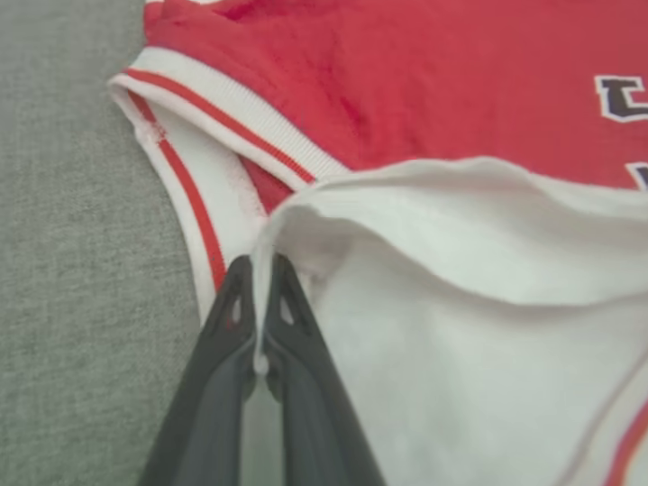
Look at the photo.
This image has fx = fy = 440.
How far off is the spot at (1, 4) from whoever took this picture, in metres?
0.153 m
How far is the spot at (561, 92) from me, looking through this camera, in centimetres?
16.3 cm
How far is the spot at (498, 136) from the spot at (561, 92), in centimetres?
3.7 cm
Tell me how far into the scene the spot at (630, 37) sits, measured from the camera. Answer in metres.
0.185 m
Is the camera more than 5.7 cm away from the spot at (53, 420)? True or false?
true
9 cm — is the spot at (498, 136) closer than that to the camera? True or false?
false
